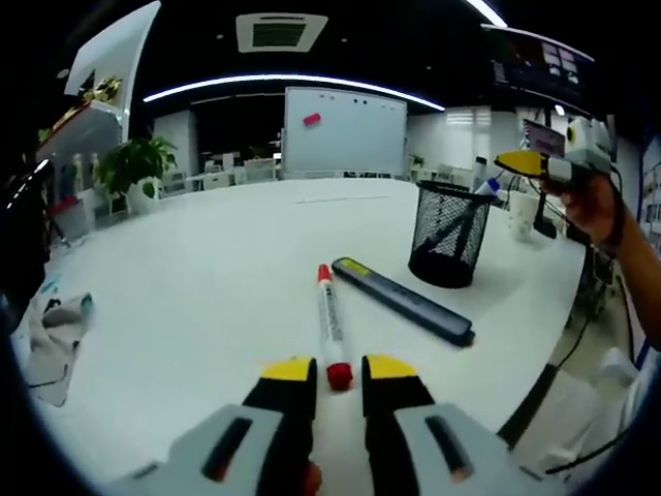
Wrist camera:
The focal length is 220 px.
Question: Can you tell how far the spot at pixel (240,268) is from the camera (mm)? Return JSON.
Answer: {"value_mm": 235}

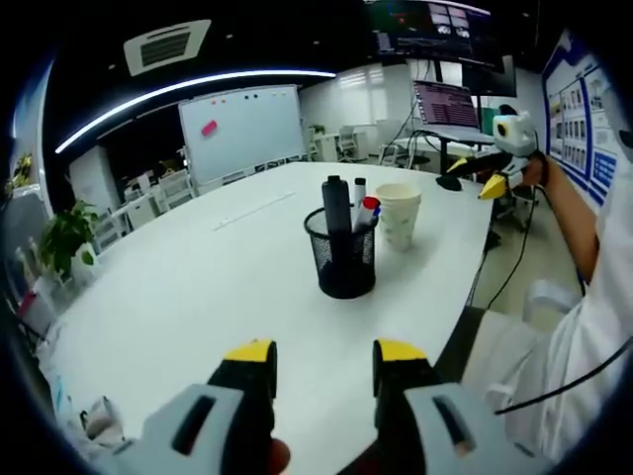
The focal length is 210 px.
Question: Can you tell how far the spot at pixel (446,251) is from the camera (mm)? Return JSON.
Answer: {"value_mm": 306}

